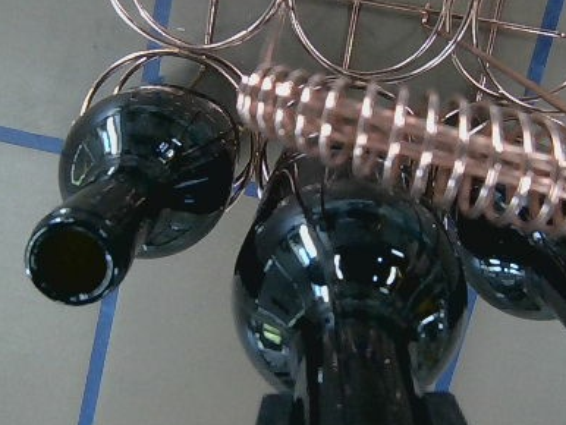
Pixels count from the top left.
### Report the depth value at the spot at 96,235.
The spot at 96,235 is at a depth of 188 millimetres.

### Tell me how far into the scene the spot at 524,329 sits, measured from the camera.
In this image, the depth of the spot at 524,329 is roughly 466 millimetres.

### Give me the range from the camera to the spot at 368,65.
From the viewpoint of this photo, the spot at 368,65 is 422 millimetres away.

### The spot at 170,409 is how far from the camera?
Looking through the camera, the spot at 170,409 is about 489 millimetres away.

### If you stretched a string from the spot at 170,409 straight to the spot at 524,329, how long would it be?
Measured point to point, the spot at 170,409 and the spot at 524,329 are 253 millimetres apart.

